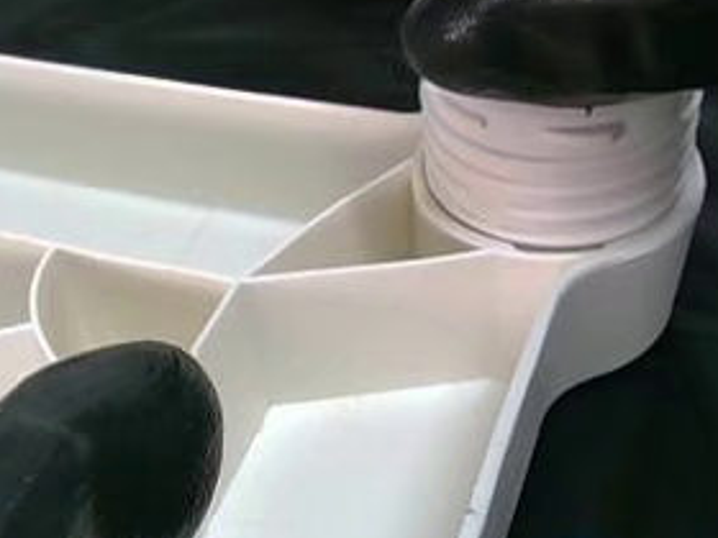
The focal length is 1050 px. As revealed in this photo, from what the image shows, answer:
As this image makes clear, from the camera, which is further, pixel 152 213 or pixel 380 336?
pixel 152 213

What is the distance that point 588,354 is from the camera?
19.1 centimetres

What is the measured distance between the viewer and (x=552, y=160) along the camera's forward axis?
0.551 feet

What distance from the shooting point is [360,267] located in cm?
17.7

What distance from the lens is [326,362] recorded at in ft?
0.600

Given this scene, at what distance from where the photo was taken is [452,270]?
0.579 ft

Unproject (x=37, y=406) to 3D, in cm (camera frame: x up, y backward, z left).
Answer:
(-1.0, -8.0, 2.4)

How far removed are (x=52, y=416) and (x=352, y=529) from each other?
0.314 ft

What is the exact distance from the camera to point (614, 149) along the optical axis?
166 mm

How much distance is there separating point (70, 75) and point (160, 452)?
0.518 ft

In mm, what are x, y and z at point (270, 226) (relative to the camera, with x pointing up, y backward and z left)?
(9, -226, 19)

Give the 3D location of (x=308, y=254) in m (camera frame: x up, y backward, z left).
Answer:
(0.003, -0.188, 0.009)

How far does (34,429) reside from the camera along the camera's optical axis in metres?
0.076

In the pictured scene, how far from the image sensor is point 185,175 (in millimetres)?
231

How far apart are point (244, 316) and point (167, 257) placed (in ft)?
0.168

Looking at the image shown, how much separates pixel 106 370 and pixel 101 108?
150 millimetres

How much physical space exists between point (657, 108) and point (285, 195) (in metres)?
0.087

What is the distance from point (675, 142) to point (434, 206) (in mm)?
44

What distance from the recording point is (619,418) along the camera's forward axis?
0.661 ft
